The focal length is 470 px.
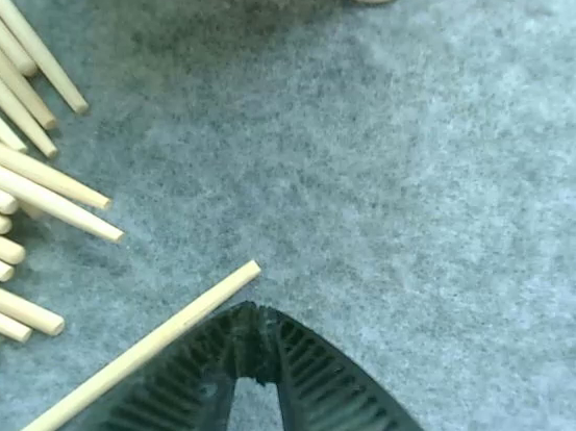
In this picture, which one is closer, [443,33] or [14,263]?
[14,263]

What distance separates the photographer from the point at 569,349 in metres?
0.140

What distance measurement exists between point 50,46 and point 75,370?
10.1 cm

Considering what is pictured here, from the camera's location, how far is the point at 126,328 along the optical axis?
13.6 centimetres

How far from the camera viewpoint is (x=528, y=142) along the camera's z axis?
152mm

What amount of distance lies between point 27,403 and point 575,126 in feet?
0.614

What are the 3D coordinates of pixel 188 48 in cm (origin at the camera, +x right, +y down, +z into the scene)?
(-3.2, -5.4, 15.4)

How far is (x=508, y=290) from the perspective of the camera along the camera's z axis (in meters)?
0.143

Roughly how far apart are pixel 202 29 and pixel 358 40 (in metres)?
0.051

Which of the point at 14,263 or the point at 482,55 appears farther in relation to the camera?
the point at 482,55

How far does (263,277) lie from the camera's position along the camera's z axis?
0.141m

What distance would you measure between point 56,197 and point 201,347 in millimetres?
59

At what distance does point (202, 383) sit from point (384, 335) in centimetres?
6.4

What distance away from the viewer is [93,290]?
0.138 metres

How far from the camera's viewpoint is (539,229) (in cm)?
14.7

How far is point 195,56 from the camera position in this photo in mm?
154

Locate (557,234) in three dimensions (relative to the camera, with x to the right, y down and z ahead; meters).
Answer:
(0.084, 0.006, 0.147)

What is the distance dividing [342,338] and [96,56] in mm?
118

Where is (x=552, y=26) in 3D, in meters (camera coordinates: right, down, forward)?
(0.089, -0.064, 0.161)

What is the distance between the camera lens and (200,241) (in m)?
0.142

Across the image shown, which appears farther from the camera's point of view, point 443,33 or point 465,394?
point 443,33
